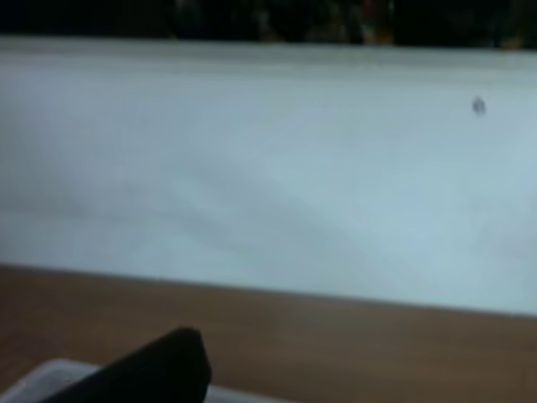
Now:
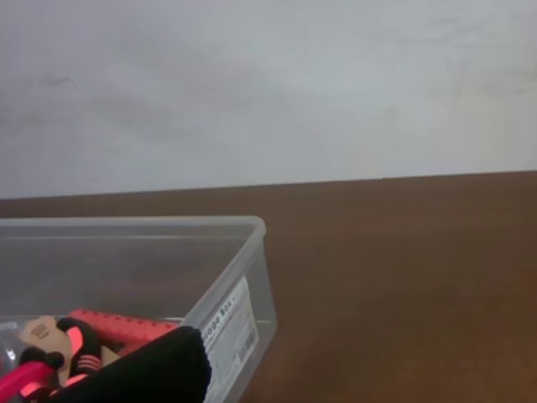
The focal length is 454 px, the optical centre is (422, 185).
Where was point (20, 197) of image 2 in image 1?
[87, 268]
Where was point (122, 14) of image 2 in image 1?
[198, 150]
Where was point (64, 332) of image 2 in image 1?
out of view
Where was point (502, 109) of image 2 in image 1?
[514, 267]
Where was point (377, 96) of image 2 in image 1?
[407, 242]
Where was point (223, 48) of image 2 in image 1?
[281, 187]
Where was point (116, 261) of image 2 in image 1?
out of view
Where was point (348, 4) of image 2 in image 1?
[393, 172]
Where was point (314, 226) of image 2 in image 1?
[342, 358]
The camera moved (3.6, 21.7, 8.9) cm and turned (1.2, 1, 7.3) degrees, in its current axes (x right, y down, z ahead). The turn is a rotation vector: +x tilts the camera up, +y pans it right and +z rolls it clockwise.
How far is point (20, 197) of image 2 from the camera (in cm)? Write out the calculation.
Same point in image 1: (87, 268)
Lens distortion: too large to triangulate
Estimated depth ≈ 68.1 cm
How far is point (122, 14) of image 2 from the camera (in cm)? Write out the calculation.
Same point in image 1: (198, 150)
Lens distortion: small
Corrected for the turn = (198, 150) rotated by (-1.2, -1, -7.3) degrees = (186, 189)
Shift in y = 189 - 14 = 175 px
Pixels from centre = 189 - 185 = 4 px
Depth = (focal length · move down - pixels from centre · move ahead) / shift = (454 · 21.7 - 4 · 8.9) / 175 = (9851.8 - 35.6) / 175 = 9816.2 / 175 = 56.1 cm
